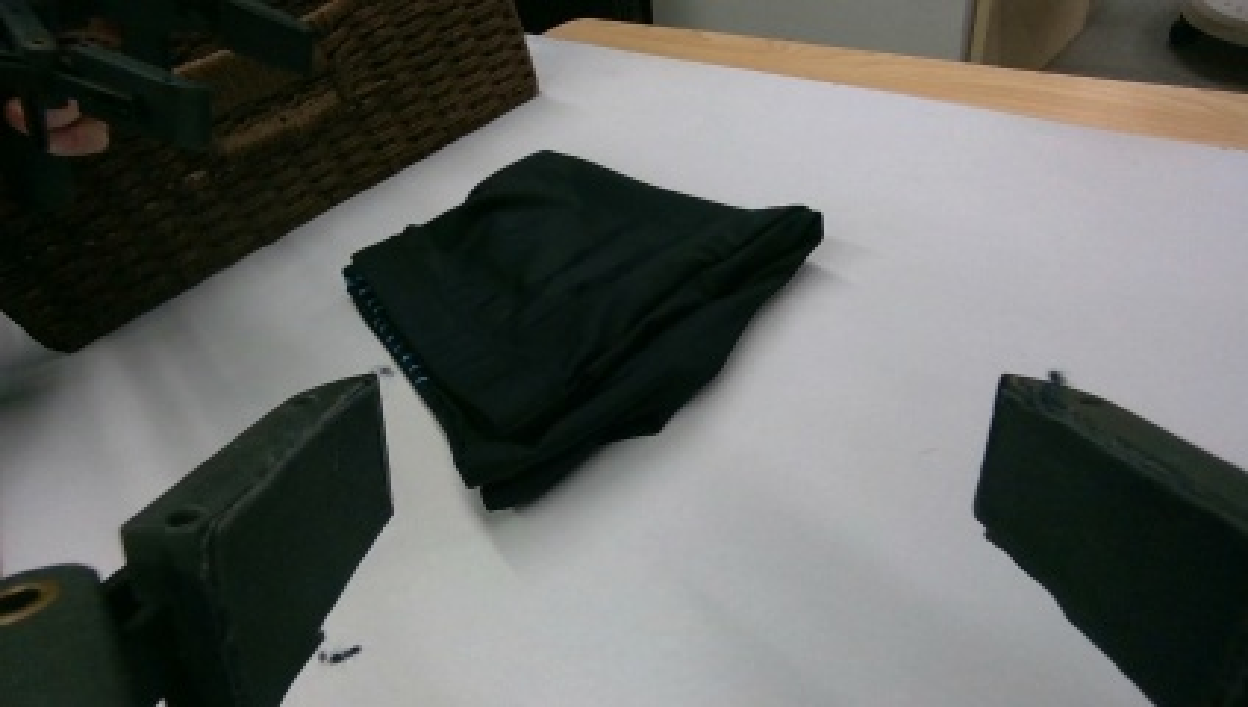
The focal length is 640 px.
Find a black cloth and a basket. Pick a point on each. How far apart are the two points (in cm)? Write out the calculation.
Black cloth: at (560, 304), depth ~ 26.3 cm
Basket: at (422, 72), depth ~ 44.6 cm
Difference in the image plane ~ 21.1 cm
Depth difference = 44.6 - 26.3 = 18.3 cm
Total distance = sqrt(difference in the image plane**2 + depth difference**2) = sqrt(21.1**2 + 18.3**2) = 27.9 cm
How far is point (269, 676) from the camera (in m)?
0.069
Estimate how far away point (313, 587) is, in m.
0.077
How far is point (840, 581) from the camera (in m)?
0.185
